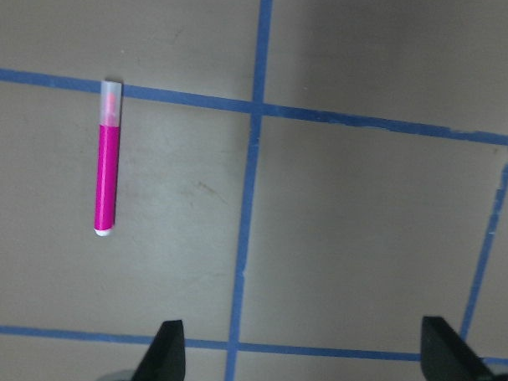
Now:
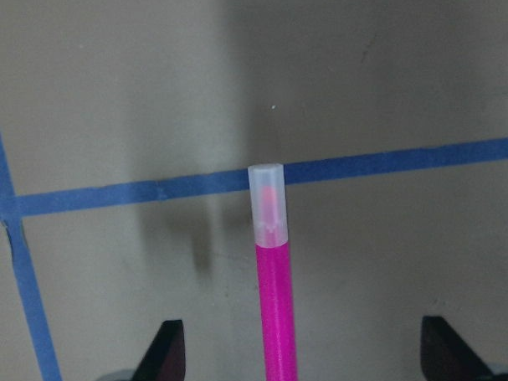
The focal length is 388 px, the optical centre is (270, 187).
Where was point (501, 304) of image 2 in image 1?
[236, 194]
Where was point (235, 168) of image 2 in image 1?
[98, 81]
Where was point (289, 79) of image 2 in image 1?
[136, 40]
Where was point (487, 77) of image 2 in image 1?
[242, 67]
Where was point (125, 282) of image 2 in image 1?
[24, 131]
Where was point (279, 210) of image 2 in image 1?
[116, 109]
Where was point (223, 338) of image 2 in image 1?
[76, 178]
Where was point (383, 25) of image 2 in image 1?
[191, 25]
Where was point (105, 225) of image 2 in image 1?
[18, 95]
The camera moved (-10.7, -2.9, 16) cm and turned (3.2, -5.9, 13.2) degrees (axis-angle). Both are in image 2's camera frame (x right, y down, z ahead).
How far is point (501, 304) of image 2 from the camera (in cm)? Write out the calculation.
In image 1: (236, 194)
Lens distortion: small
Corrected for the turn = (236, 194) rotated by (-3.2, 5.9, -13.2) degrees = (281, 218)
Shift in x = 281 - 501 = -220 px
Pixels from centre = 281 - 270 = 11 px
Depth = (focal length × move right - pixels from centre × move ahead) / shift = (388 × (-10.7) - 11 × 16) / (-220) = (-4151.6 - 176) / (-220) = -4327.6 / (-220) = 19.7 cm
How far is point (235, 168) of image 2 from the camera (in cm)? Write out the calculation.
In image 1: (98, 81)
Lens distortion: small
Corrected for the turn = (98, 81) rotated by (-3.2, 5.9, -13.2) degrees = (129, 143)
Shift in x = 129 - 235 = -106 px
Pixels from centre = 129 - 270 = -141 px
Depth = (focal length × move right - pixels from centre × move ahead) / shift = (388 × (-10.7) - (-141) × 16) / (-106) = (-4151.6 - (-2256)) / (-106) = -1895.6 / (-106) = 17.9 cm
